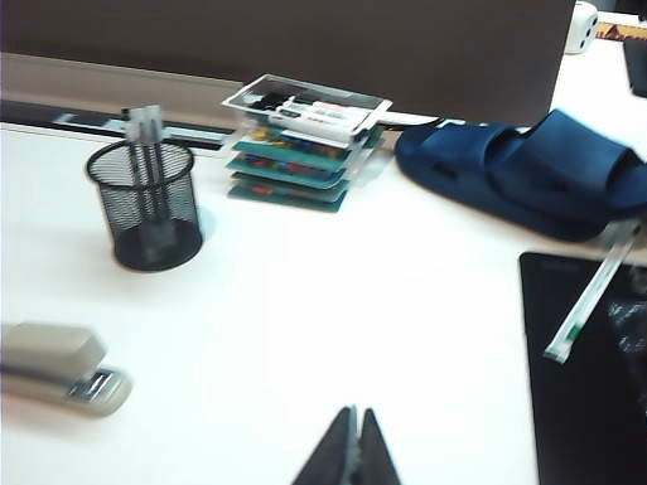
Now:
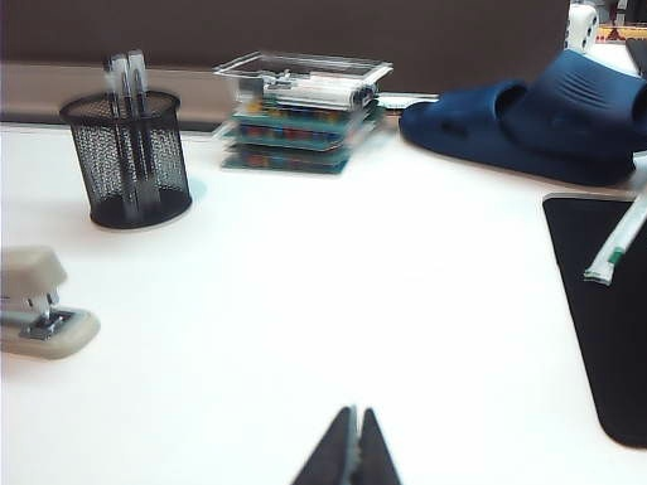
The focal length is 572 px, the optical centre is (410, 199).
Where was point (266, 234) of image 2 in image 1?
[271, 283]
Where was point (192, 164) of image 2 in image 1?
[201, 192]
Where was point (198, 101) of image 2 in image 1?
[202, 108]
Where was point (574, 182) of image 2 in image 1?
[549, 234]
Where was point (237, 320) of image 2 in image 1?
[247, 383]
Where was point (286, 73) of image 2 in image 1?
[291, 101]
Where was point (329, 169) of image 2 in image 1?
[329, 205]
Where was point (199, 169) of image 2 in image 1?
[208, 196]
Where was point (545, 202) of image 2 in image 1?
[522, 256]
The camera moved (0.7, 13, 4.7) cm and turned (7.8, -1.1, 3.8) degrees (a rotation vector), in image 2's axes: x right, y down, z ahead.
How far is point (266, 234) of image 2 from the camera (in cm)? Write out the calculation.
In image 1: (271, 283)
Lens distortion: small
With the camera's turn undone = (271, 283) rotated by (-7.8, 1.1, -3.8) degrees = (287, 373)
Shift in y = 373 - 234 = 139 px
Pixels from centre = 373 - 199 = 174 px
Depth = (focal length * move down - pixels from centre * move ahead) / shift = (572 * 13 - 174 * 4.7) / 139 = (7436 - 817.8) / 139 = 6618.2 / 139 = 47.6 cm
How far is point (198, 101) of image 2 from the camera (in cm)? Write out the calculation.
In image 1: (202, 108)
Lens distortion: small
With the camera's turn undone = (202, 108) rotated by (-7.8, 1.1, -3.8) degrees = (214, 200)
Shift in y = 200 - 101 = 99 px
Pixels from centre = 200 - 199 = 1 px
Depth = (focal length * move down - pixels from centre * move ahead) / shift = (572 * 13 - 1 * 4.7) / 99 = (7436 - 4.7) / 99 = 7431.3 / 99 = 75.1 cm
